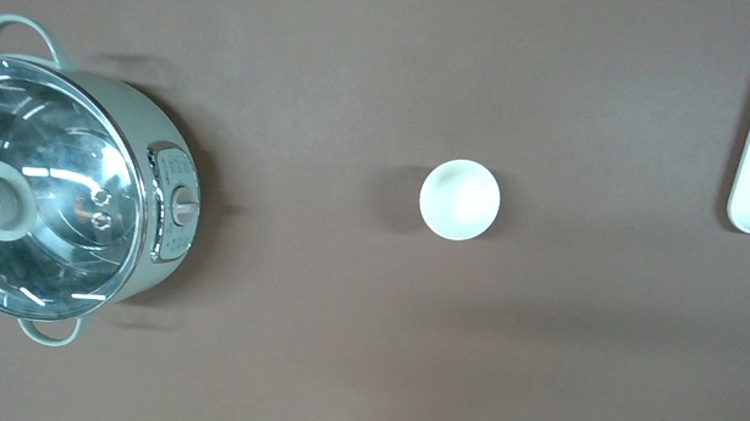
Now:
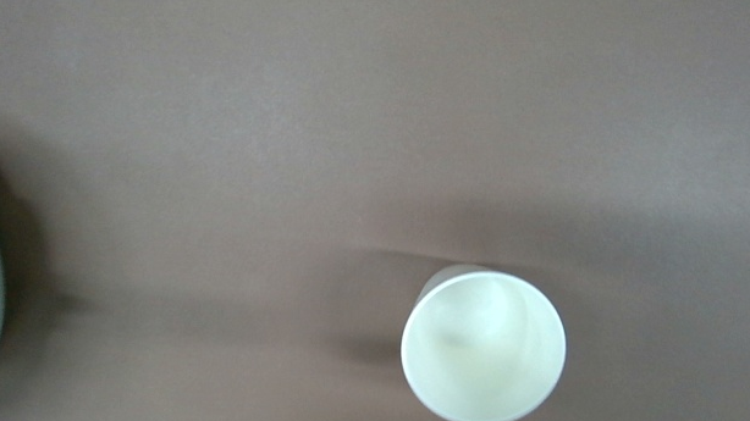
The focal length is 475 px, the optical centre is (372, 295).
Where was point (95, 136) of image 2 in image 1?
[247, 111]
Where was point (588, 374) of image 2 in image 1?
[529, 232]
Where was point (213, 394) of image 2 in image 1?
[312, 259]
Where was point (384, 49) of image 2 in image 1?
[403, 54]
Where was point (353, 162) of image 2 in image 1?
[389, 117]
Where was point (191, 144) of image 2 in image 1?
[299, 113]
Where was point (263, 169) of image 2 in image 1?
[339, 124]
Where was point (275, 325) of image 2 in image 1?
[348, 214]
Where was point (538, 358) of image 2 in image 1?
[490, 208]
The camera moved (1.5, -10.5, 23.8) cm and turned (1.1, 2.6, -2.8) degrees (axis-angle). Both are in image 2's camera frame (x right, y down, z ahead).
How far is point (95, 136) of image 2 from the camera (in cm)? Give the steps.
Same point in image 1: (247, 111)
Lens distortion: small
With the camera's turn undone = (247, 111) rotated by (-1.1, -2.6, 2.8) degrees = (234, 113)
Disparity in x = 234 − 95 = 139 px
Pixels from centre = 234 − 372 = -138 px
Depth = (focal length × move right − pixels from centre × move ahead) / disparity = (475 × 1.5 − (-138) × 23.8) / 139 = (712.5 − (-3284.4)) / 139 = 3996.9 / 139 = 28.8 cm
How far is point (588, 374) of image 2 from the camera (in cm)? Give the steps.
Same point in image 1: (529, 232)
Lens distortion: small
With the camera's turn undone = (529, 232) rotated by (-1.1, -2.6, 2.8) degrees = (508, 249)
Disparity in y = 249 − 374 = -125 px
Pixels from centre = 249 − 295 = -46 px
Depth = (focal length × move down − pixels from centre × move ahead) / disparity = (475 × (-10.5) − (-46) × 23.8) / (-125) = (-4987.5 − (-1094.8)) / (-125) = -3892.7 / (-125) = 31.1 cm
